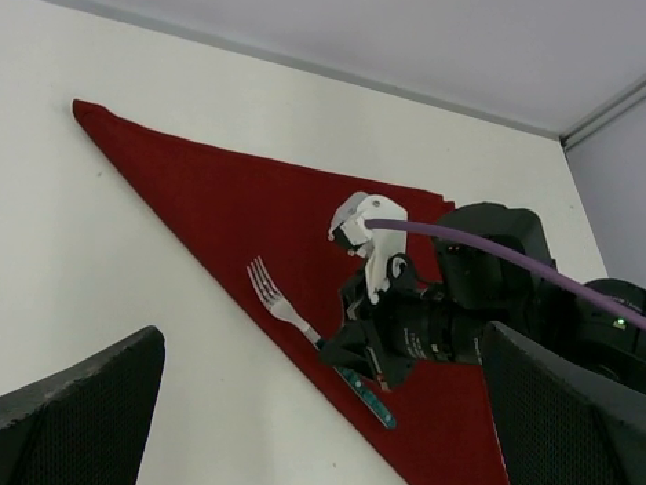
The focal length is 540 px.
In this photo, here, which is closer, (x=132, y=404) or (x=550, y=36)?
(x=132, y=404)

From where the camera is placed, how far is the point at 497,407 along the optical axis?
0.428 ft

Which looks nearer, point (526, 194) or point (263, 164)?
point (263, 164)

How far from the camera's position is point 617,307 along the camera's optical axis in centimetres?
33.2

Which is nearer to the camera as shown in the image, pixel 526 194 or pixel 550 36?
pixel 550 36

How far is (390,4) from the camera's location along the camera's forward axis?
0.682 meters

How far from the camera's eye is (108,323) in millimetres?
462

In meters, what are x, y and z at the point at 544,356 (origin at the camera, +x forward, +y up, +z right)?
(0.113, -0.024, 0.047)

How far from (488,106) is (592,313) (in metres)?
0.637

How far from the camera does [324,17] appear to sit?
0.684 metres

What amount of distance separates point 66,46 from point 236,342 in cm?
35.2

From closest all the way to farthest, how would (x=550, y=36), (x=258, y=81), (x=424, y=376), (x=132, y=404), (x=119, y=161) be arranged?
(x=132, y=404)
(x=119, y=161)
(x=424, y=376)
(x=258, y=81)
(x=550, y=36)

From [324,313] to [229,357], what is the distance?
117mm

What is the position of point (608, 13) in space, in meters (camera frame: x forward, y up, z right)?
(0.746, 0.317, 0.393)

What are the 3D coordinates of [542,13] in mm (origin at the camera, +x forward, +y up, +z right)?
(729, 308, 294)

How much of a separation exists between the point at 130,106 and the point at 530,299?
438mm

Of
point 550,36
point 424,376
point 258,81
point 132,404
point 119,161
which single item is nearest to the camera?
point 132,404

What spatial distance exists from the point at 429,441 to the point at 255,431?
0.197 m

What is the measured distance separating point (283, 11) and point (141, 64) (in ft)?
0.619

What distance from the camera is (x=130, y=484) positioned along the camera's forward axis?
0.122 m

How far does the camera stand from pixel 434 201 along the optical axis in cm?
73.3

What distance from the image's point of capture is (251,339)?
521mm

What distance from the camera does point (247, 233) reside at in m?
0.567
